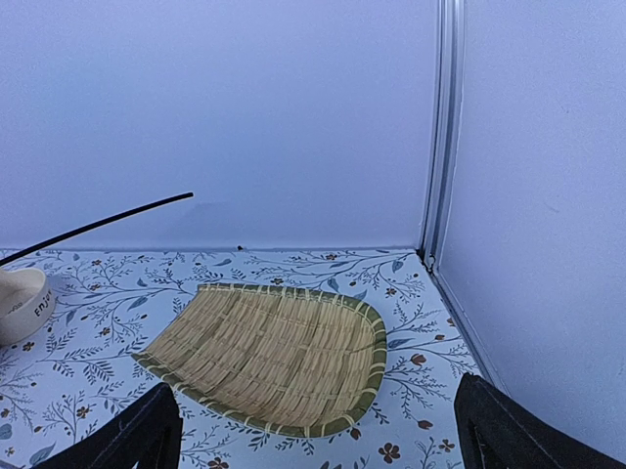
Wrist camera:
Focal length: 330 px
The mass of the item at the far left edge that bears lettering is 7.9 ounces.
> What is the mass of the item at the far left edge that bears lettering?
7.9 ounces
> How far apart, point to point, are the spot at pixel x=497, y=396 and the woven yellow tray @ x=274, y=357 in inches?
9.6
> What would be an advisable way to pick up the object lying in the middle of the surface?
Grip it gently by its rim.
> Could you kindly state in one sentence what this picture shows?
The picture shows a woven tray resting on a floral-patterned surface, viewed from above a pair of black gripper fingers.
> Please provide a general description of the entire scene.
A woven, scoop-shaped tray with a greenish rim lies on a pale surface patterned with leaves and flowers. A white, rounded container with dark lettering is partly visible at the left, and a long, thin, dark object extends above it. Plain bluish-white panels enclose the area, and two black gripper fingers appear at the bottom.
